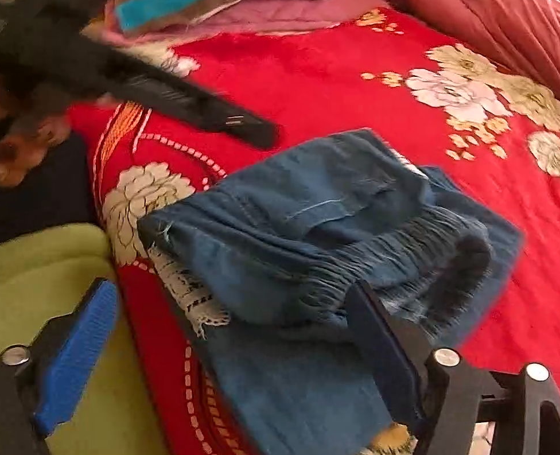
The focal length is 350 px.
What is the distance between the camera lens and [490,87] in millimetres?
462

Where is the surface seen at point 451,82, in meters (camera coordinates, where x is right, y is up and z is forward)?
(0.267, 0.208, 0.458)

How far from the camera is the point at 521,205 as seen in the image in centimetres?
29.3

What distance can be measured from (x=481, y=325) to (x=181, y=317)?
194 mm

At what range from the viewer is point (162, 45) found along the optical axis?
1.659 ft

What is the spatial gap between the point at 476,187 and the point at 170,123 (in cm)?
31.3

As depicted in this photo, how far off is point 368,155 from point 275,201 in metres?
0.079

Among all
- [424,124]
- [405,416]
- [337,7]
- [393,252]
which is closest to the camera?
[405,416]

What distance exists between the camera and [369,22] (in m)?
0.630

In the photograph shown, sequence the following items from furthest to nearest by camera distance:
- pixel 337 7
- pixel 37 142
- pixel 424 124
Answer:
pixel 337 7 > pixel 424 124 > pixel 37 142

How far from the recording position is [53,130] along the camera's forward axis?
0.446 feet

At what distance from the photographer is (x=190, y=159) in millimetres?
300

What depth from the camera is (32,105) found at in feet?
0.380

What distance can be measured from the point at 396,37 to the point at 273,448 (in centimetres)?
67.9

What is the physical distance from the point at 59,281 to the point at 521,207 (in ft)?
1.306

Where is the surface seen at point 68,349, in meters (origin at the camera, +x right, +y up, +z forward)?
(-0.052, -0.032, 0.073)

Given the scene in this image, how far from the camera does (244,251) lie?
183 millimetres

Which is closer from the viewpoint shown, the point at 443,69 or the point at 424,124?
the point at 424,124

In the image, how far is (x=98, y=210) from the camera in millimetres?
284

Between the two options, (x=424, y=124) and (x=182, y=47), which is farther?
(x=182, y=47)

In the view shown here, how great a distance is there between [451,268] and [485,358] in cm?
6.9

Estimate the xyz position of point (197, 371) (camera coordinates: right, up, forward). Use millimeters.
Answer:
(-44, -83, 185)

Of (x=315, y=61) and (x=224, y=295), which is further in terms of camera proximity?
(x=315, y=61)
